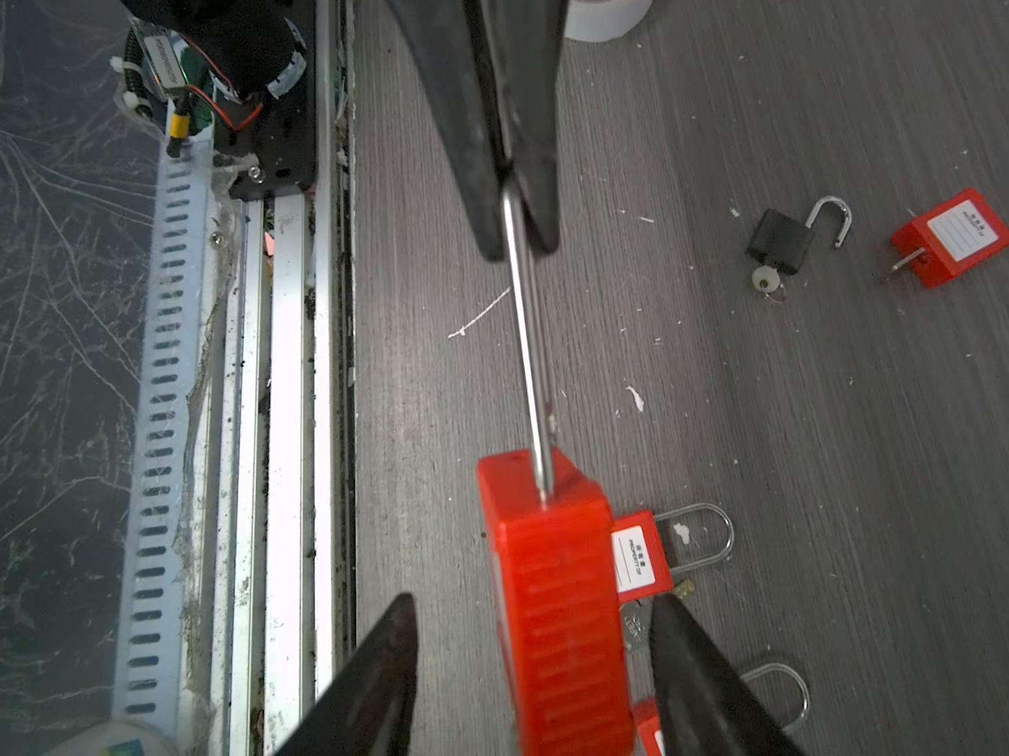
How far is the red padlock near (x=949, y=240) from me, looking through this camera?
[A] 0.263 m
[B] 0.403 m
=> [A] 0.263 m
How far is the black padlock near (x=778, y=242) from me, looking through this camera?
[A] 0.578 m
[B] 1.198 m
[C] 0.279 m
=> [C] 0.279 m
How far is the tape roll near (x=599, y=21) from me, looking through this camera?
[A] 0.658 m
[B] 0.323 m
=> [B] 0.323 m
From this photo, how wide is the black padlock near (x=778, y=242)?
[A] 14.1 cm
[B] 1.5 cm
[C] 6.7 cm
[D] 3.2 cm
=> [D] 3.2 cm
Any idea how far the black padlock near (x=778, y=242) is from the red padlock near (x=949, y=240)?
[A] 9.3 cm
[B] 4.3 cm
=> [A] 9.3 cm
